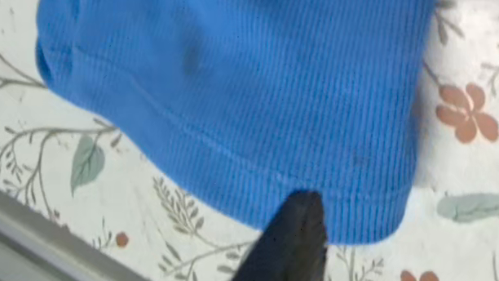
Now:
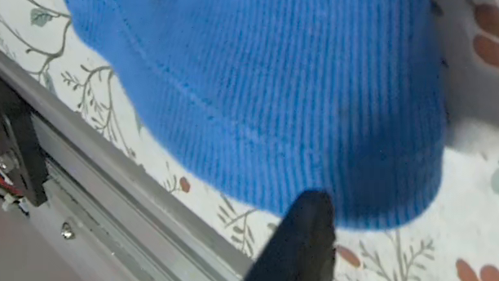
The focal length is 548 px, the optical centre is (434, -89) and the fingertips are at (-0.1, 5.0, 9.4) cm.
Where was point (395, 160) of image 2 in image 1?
[392, 193]
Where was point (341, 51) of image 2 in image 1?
[359, 118]
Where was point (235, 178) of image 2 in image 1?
[262, 212]
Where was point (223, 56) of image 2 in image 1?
[259, 121]
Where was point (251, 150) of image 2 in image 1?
[279, 190]
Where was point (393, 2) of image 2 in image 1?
[400, 85]
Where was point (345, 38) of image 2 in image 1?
[363, 109]
